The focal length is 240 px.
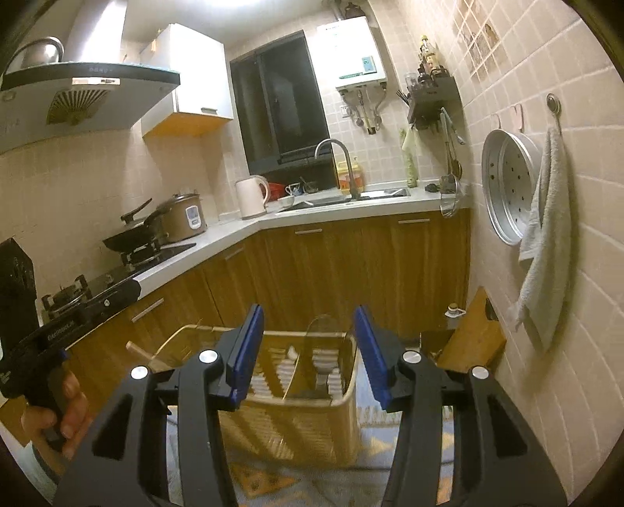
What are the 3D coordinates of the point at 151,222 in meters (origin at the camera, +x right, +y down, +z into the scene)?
(-0.621, -0.125, 0.777)

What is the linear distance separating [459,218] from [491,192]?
0.434 meters

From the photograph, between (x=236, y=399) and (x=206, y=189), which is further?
(x=206, y=189)

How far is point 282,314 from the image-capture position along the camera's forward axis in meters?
1.402

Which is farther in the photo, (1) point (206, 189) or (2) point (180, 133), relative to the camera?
(1) point (206, 189)

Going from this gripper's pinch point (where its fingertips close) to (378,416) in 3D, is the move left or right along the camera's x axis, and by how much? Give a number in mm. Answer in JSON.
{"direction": "right", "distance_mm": 80}

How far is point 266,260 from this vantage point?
50.67 inches

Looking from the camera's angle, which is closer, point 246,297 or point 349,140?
point 246,297

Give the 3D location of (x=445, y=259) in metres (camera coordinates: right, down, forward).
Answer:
(0.619, 0.025, 0.981)

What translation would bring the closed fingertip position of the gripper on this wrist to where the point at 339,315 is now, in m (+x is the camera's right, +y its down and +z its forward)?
(0.153, 0.302, 1.160)

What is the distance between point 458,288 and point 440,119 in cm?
82.4

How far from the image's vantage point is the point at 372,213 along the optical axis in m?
1.021

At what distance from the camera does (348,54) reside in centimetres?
111.2

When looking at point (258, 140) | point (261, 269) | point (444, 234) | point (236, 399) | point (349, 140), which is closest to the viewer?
point (236, 399)

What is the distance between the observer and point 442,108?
0.681 metres

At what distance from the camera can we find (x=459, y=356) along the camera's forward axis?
0.740 meters

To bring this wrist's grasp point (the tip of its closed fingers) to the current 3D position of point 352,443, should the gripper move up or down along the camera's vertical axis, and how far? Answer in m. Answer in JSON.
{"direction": "down", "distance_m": 0.140}

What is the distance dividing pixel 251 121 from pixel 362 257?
1.420 meters

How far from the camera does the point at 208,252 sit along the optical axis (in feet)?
2.903

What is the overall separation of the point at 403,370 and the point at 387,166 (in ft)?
5.167

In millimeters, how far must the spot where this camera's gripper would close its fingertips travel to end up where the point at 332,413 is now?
69

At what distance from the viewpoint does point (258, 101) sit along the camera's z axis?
160.0cm

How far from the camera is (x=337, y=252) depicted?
1.150 meters

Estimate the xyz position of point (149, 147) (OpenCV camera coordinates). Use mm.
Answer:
(-985, -652, 1113)

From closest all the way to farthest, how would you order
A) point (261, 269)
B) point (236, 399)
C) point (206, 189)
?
1. point (236, 399)
2. point (261, 269)
3. point (206, 189)

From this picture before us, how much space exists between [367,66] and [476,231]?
1149 millimetres

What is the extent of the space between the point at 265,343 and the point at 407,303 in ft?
3.506
